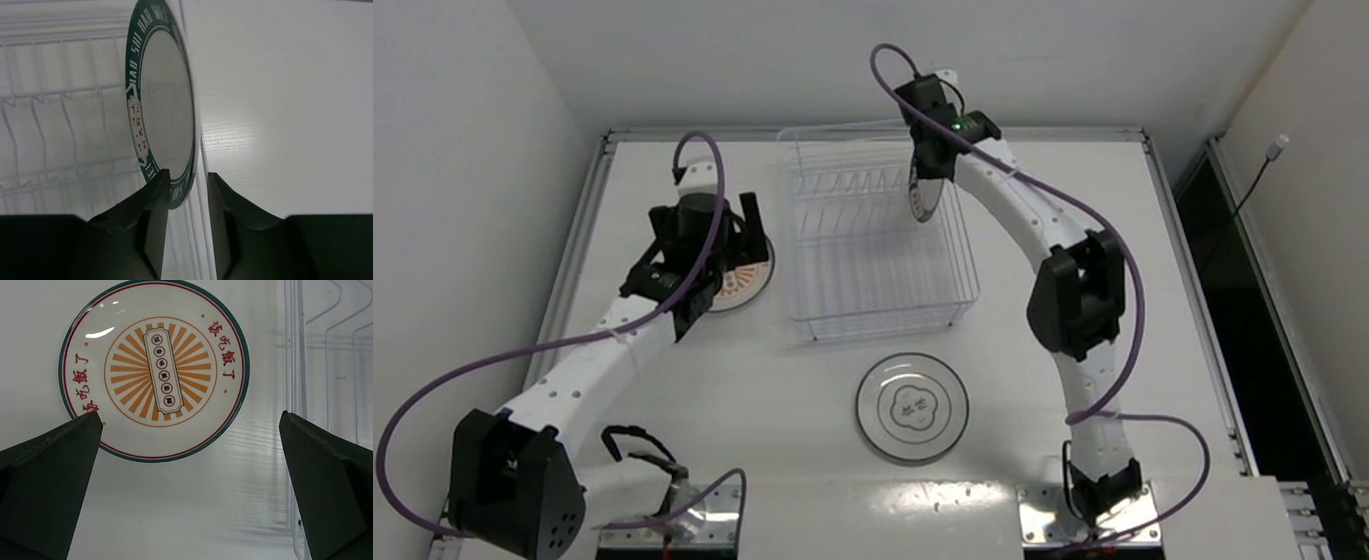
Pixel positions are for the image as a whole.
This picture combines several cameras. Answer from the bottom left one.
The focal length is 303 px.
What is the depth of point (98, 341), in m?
0.336
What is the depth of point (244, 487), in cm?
31.9
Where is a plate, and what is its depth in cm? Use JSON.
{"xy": [155, 368], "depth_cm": 33.5}
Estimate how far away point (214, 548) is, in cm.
30.7
